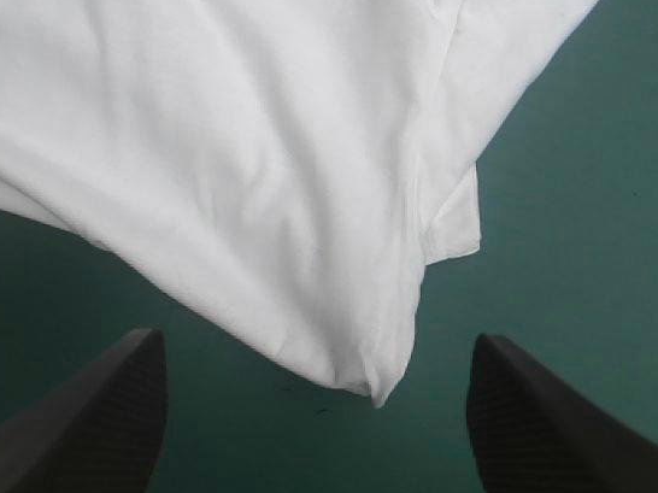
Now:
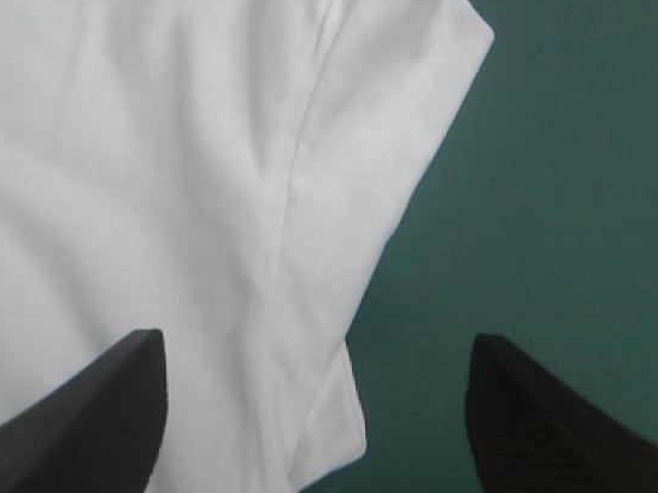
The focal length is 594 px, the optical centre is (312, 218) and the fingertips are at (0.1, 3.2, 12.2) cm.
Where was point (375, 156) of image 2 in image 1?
[534, 8]
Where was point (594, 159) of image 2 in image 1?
out of view
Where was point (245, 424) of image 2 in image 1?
[394, 196]
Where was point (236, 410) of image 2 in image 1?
[388, 186]
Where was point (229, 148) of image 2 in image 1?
out of view
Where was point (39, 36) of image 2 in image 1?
out of view
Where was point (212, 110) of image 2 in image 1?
out of view
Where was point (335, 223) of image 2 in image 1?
[490, 57]
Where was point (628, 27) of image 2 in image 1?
out of view
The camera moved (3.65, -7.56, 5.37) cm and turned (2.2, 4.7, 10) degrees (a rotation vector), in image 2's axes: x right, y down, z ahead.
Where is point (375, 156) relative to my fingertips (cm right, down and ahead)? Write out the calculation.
Match in image 1: (534, 8)
Lens distortion: small
Corrected for the turn = (534, 8) rotated by (-2.2, -4.7, -10) degrees = (442, 8)
Shift in y = 8 - 156 = -148 px
Pixels from centre = 8 - 218 = -210 px
Depth = (focal length · move down - pixels from centre · move ahead) / shift = (594 · (-7.56) - (-210) · 5.37) / (-148) = (-4490.64 - (-1127.7)) / (-148) = -3362.94 / (-148) = 22.7 cm
Right of the camera = (x - centre x) · depth / focal length = (375 - 312) · 22.7 / 594 = 2.4 cm
Down from the camera = (y - centre y) · depth / focal length = (156 - 218) · 22.7 / 594 = -2.4 cm
Offset = (right, down, depth) - fingertips = (2.4, -2.4, 22.7) - (0.1, 3.2, 12.2) = (2.3, -5.6, 10.5) cm
Is that point where the fingertips would close? no
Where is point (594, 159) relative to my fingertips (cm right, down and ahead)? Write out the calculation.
Match in image 1: out of view, so can't triangulate
Depth by eye ≈ 24.2 cm
Right of the camera = (x - centre x) · depth / focal length = (594 - 312) · 24.2 / 594 = 11.5 cm
Down from the camera = (y - centre y) · depth / focal length = (159 - 218) · 24.2 / 594 = -2.4 cm
Offset = (right, down, depth) - fingertips = (11.5, -2.4, 24.2) - (0.1, 3.2, 12.2) = (11.4, -5.6, 12.0) cm
Is that point where the fingertips would close? no
